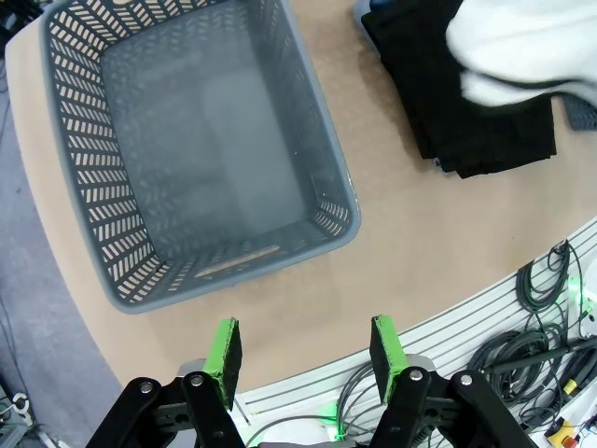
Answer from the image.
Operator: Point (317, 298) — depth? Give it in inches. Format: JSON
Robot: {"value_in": 15.8}
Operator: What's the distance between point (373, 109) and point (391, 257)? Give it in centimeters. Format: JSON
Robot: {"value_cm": 18.0}
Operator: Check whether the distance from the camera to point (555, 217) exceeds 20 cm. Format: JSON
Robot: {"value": true}
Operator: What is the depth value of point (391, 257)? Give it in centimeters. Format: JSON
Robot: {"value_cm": 40.4}
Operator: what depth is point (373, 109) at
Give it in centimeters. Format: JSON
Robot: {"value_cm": 37.6}
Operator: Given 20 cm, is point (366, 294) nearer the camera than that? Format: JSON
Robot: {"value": false}
